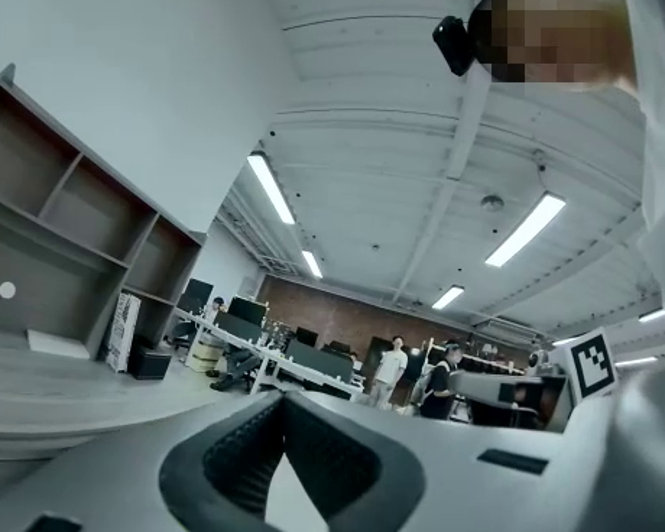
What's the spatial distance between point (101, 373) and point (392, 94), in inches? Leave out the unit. 92.7
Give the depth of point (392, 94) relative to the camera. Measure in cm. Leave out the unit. 154.1
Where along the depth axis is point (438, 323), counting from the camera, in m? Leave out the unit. 5.170
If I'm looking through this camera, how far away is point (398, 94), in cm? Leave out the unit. 152.8
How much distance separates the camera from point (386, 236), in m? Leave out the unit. 3.420
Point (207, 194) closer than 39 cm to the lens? nope
